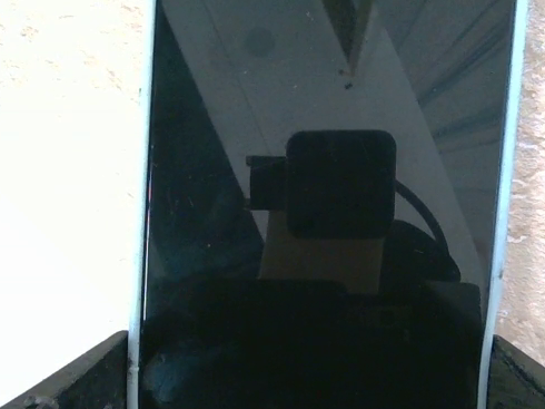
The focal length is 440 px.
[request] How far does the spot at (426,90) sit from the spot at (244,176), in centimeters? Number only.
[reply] 4
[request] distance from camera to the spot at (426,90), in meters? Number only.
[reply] 0.09
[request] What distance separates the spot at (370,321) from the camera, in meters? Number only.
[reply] 0.08
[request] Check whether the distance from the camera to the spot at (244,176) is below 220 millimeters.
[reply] yes
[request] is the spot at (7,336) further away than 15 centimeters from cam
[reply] no
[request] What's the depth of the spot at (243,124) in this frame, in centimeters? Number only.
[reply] 9
